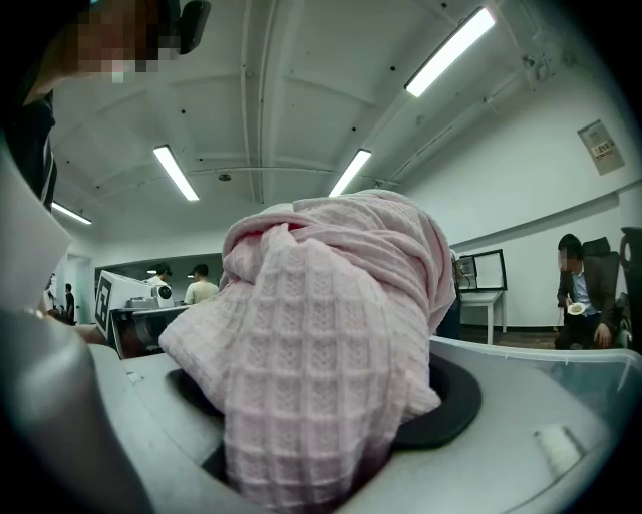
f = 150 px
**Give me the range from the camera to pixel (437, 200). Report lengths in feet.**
7.0 feet

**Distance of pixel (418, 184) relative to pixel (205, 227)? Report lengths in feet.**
14.9 feet

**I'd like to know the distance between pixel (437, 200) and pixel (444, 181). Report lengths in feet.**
1.1 feet

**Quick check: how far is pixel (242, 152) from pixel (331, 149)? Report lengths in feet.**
5.1 feet

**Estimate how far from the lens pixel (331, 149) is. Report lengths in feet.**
7.5 feet

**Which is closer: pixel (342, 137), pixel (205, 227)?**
pixel (342, 137)

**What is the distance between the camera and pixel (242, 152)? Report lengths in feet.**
6.9 feet

